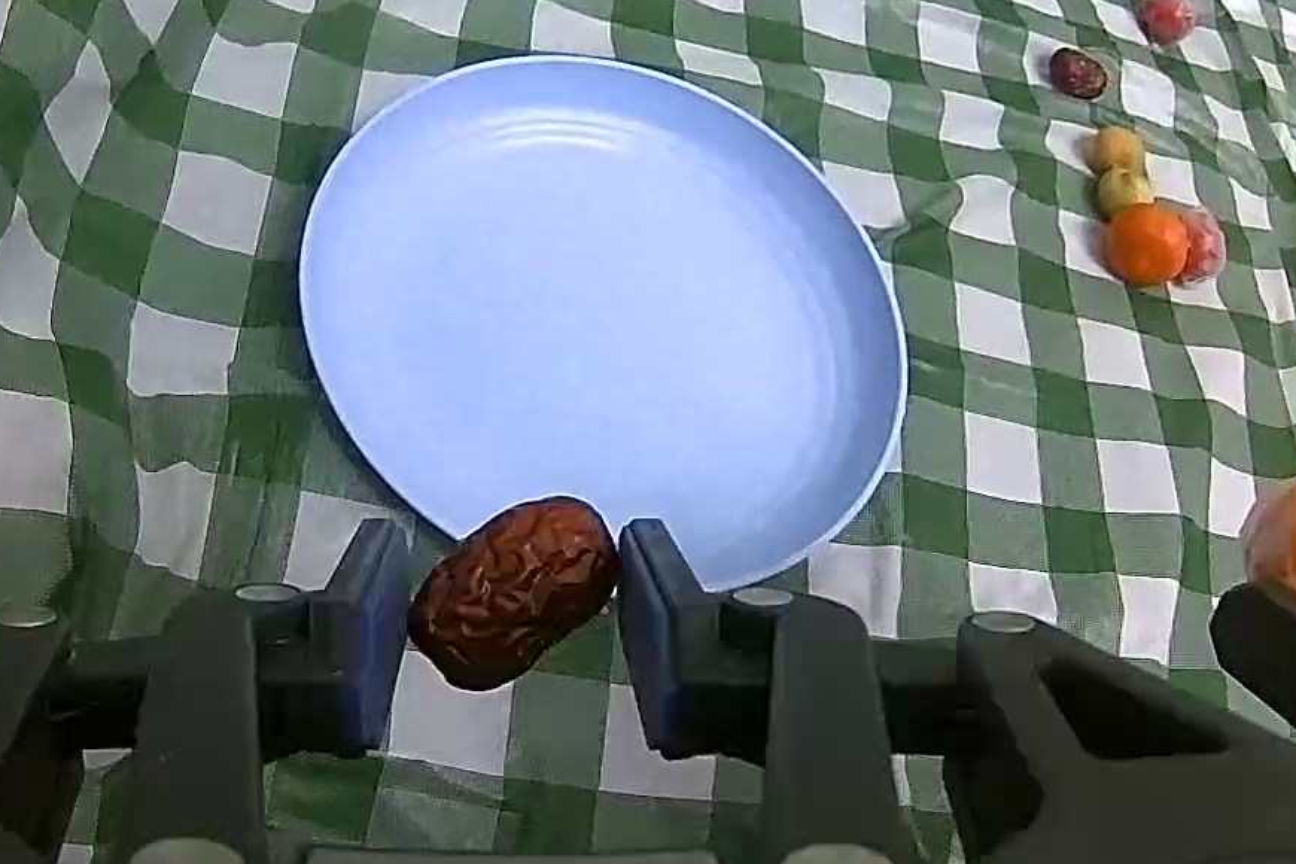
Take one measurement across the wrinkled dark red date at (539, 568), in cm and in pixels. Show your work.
Physical size: about 3.0 cm
Opposite edges: (427, 659), (601, 519)
Size in the image = sqrt((601 - 427)^2 + (659 - 519)^2) = 223 px
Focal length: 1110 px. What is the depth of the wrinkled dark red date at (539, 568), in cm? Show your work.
Distance from the camera = focal length * physical size / size in the image = 1110 * 3.0 / 223 = 14.9 cm
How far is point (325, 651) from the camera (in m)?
0.100
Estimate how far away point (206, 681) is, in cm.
8.3
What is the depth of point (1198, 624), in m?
0.342
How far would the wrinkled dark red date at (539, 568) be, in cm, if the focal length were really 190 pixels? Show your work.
Distance from the camera = focal length * physical size / size in the image = 190 * 3.0 / 223 = 2.6 cm
